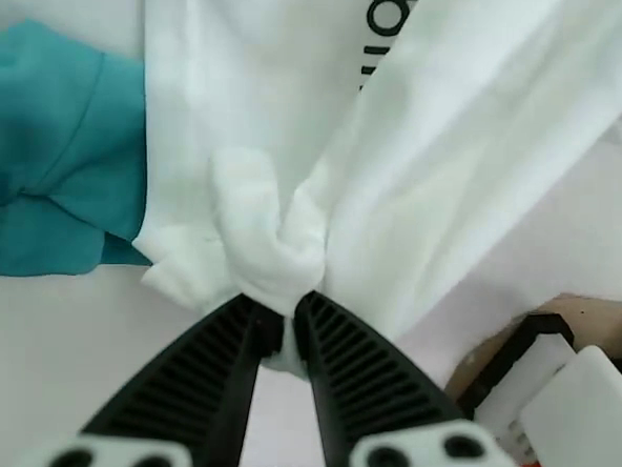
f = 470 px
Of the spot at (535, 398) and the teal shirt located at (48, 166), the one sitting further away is the spot at (535, 398).
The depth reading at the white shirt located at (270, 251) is 0.131 m.
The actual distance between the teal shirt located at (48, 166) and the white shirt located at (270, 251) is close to 0.075 m.
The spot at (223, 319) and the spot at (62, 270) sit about 0.084 m from each other.
